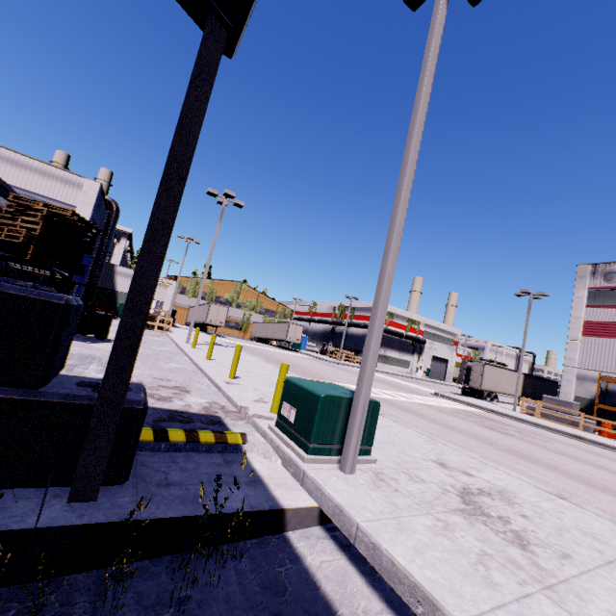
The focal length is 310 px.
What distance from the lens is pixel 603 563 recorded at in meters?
3.77

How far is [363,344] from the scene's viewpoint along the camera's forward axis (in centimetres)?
5300

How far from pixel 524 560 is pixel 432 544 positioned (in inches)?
42.8

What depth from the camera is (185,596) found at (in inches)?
109

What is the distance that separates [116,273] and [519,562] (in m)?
35.6

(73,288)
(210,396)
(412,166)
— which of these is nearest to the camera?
(412,166)

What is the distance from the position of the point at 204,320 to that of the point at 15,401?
39517mm

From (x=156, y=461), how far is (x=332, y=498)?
246 cm

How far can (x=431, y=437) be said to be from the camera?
27.7 feet

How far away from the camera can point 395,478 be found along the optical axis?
496 centimetres

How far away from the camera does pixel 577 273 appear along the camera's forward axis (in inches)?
1185

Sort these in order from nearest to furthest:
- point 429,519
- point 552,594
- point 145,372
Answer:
point 552,594 → point 429,519 → point 145,372

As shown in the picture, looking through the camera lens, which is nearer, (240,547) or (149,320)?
(240,547)

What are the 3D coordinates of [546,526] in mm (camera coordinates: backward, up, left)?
(-4441, -3158, -3435)

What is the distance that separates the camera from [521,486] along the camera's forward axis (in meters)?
6.03

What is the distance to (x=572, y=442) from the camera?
1623cm

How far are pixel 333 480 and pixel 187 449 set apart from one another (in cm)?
229

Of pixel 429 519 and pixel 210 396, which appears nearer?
pixel 429 519

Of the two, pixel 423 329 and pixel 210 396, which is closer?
pixel 210 396

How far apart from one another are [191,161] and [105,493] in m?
3.80

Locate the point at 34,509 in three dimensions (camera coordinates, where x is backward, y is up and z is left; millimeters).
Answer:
(-2865, -1876, 2547)

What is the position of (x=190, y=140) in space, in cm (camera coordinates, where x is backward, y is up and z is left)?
(-355, 194, 136)

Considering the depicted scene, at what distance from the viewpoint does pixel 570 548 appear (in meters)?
3.97
